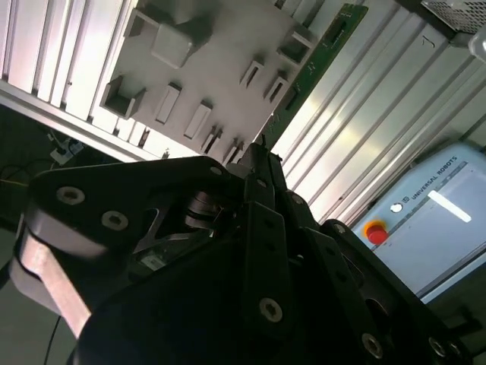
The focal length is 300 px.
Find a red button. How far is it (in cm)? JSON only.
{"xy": [377, 235], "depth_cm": 45.8}
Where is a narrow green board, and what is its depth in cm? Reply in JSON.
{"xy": [284, 114], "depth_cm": 16.3}
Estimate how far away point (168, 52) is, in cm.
24.6
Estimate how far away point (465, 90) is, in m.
0.391
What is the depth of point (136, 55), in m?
0.380
